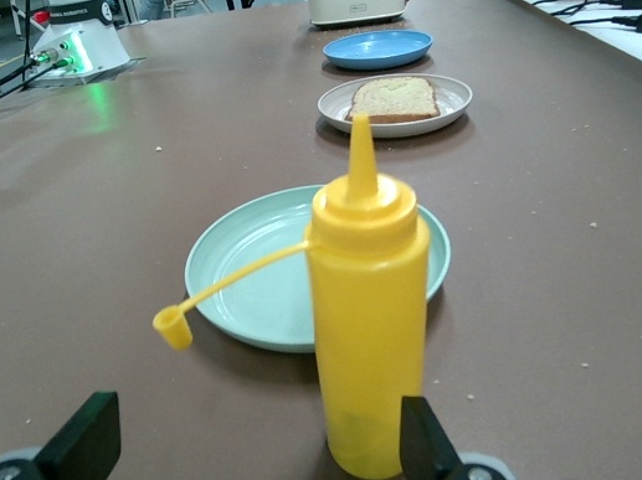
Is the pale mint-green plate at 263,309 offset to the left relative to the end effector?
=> yes
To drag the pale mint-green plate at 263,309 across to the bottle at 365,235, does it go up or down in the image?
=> up
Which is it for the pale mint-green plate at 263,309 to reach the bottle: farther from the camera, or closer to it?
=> closer
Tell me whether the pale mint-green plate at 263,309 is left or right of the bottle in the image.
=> left
